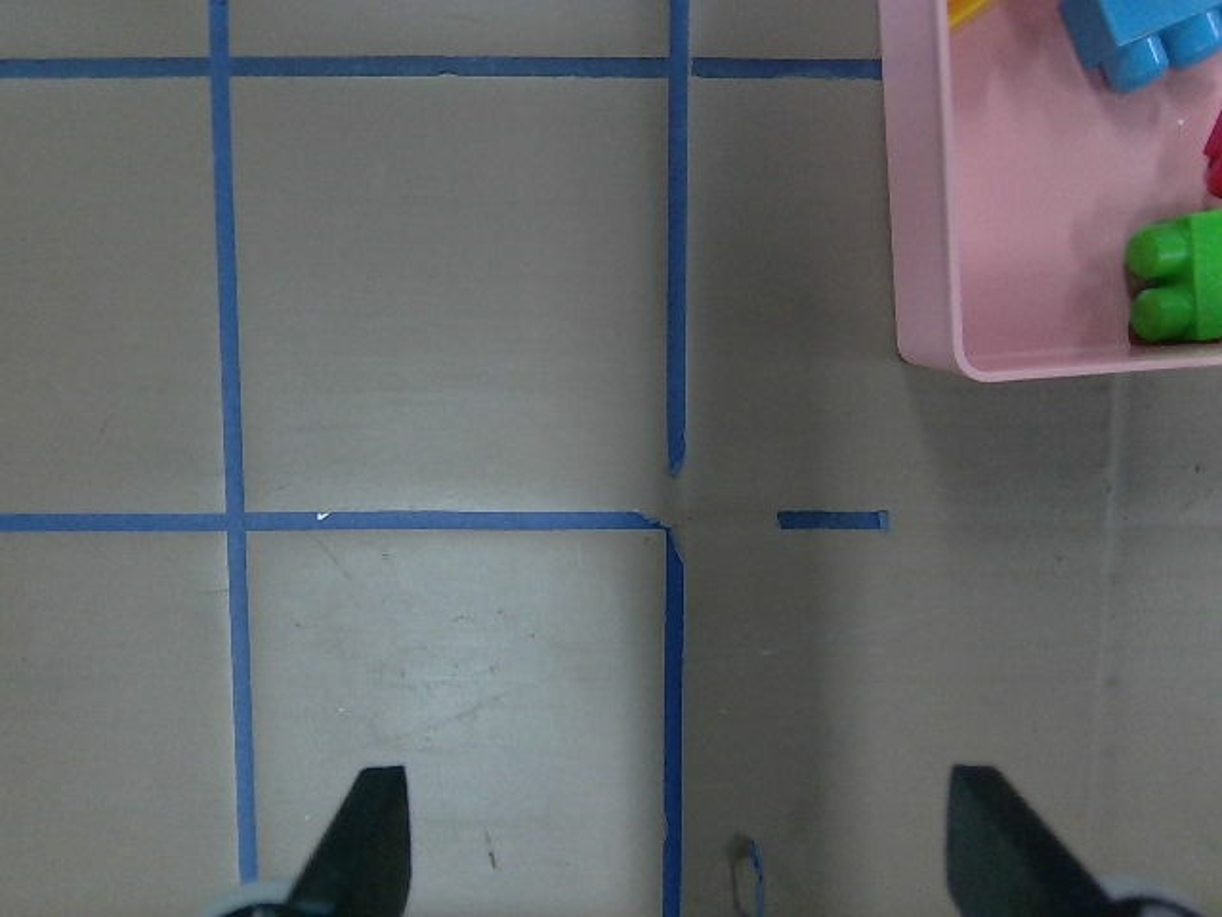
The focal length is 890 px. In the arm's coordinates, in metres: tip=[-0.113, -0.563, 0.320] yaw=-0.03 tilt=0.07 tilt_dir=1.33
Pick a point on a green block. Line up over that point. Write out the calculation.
Green block: pixel (1180, 277)
Going straight down, the gripper lands at: (635, 541)
Offset right in the picture: about 0.277 m
Offset up in the picture: about 0.133 m
Picture right, in the arm's axes = (cos(yaw), sin(yaw)) = (cos(-0.03), sin(-0.03)) = (1.000, -0.030)
Picture up, in the arm's axes = (-sin(yaw), cos(yaw)) = (0.030, 1.000)
Move = offset right * picture right + offset up * picture up = 0.277 * (1.000, -0.030) + 0.133 * (0.030, 1.000) = (0.281, 0.125) m
Target = tip + move = (-0.113, -0.563) + (0.281, 0.125) = (0.168, -0.438) m
Length of the move = sqrt(0.281^2 + 0.125^2) = 0.308 m
Lined up to begin with (within 0.02 m)? 0.308 >= 0.02, so no
